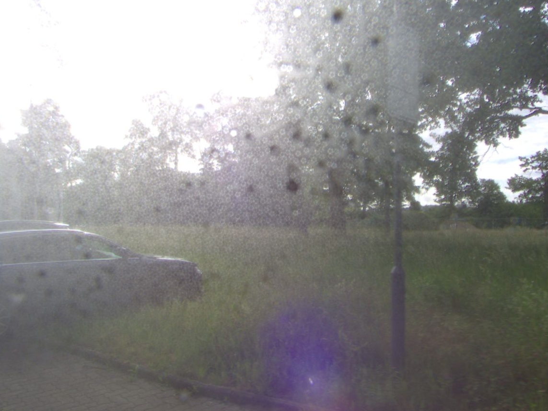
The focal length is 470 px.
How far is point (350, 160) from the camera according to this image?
3407 centimetres

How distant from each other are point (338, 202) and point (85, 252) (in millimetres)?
28229

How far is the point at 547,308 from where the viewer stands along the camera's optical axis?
13.8 ft

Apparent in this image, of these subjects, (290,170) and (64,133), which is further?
(64,133)

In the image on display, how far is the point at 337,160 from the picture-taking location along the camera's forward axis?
31.5m

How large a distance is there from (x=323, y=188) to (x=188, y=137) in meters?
42.4

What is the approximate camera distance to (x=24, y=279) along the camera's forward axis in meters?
6.21

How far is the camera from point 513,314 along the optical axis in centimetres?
462

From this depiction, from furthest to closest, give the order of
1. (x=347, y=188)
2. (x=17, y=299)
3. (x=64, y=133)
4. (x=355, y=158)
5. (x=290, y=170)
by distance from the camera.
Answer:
(x=64, y=133)
(x=347, y=188)
(x=355, y=158)
(x=290, y=170)
(x=17, y=299)

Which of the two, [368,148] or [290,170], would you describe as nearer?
[290,170]

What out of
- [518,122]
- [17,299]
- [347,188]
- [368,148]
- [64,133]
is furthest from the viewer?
[64,133]

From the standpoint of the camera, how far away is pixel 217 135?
2818 inches

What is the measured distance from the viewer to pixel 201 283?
27.3ft

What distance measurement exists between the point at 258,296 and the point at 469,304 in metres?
2.91

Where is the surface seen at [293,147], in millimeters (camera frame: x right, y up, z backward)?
(1066, 3188, -27367)

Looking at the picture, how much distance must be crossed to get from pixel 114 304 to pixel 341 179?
24312 mm

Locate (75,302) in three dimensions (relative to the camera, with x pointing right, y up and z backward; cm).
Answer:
(-288, -135, -666)

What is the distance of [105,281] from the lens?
6.96m

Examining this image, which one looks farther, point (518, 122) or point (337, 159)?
point (337, 159)

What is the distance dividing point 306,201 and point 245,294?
30.1m

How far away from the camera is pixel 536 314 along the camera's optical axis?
178 inches

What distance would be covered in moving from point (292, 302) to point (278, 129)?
22.0 metres

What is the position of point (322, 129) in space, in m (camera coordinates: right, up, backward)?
(3.13, 4.69, -30.80)
